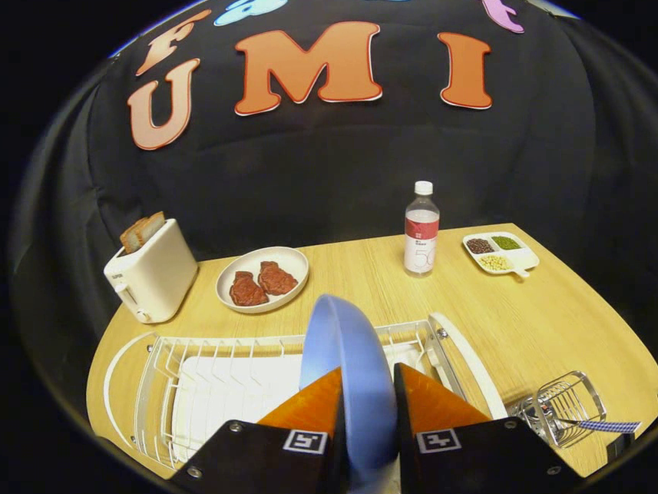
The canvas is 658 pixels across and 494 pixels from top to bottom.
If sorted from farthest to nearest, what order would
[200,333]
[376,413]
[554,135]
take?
[554,135], [200,333], [376,413]

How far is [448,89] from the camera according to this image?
1.458 ft

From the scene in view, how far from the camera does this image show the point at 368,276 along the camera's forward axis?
47.7 cm

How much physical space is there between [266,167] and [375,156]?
270 mm

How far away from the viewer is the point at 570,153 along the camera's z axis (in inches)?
17.30

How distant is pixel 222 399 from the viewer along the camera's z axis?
0.849 feet

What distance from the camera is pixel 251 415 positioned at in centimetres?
23.7

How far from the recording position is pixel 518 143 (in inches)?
19.43

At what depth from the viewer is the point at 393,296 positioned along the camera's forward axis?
41.4 centimetres

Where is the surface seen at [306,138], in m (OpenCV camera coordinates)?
(-0.063, -0.295, 0.549)

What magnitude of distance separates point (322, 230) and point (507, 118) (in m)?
0.629

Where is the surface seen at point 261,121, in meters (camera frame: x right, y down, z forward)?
(-0.177, -0.348, 0.524)

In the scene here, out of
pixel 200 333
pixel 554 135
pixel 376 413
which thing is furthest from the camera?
pixel 554 135

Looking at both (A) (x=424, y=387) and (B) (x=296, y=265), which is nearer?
(A) (x=424, y=387)

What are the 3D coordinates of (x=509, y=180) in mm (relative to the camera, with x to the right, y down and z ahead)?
(502, -235, 562)

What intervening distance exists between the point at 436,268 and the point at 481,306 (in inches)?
5.31

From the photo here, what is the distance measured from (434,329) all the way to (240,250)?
24.64 inches

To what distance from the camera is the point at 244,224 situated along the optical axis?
683mm

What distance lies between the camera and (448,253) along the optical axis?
0.498m

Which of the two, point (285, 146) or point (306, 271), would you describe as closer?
point (306, 271)

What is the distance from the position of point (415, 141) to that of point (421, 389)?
0.602m

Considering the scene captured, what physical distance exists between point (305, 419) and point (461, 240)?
1.873 feet

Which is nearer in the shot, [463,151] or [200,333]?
[200,333]
